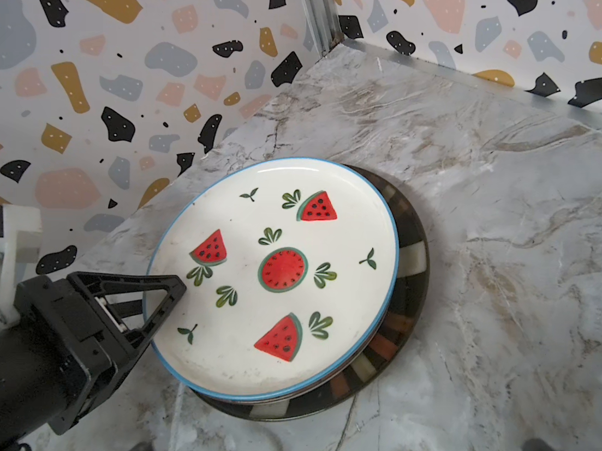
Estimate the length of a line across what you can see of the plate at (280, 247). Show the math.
Actual span ≈ 17.0 cm
Edge pixels: (187, 285), (395, 271)
Span in pixels = √((395 − 187)² + (285 − 271)²) = 208 px
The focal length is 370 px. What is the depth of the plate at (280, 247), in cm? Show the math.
Distance = focal length × actual span / span in pixels = 370 × 17.0 / 208 = 30.2 cm
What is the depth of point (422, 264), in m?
0.276
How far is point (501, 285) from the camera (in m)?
0.281
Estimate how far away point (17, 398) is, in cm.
19.2
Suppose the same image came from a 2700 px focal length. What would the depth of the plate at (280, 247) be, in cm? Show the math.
Distance = focal length × actual span / span in pixels = 2700 × 17.0 / 208 = 220.7 cm
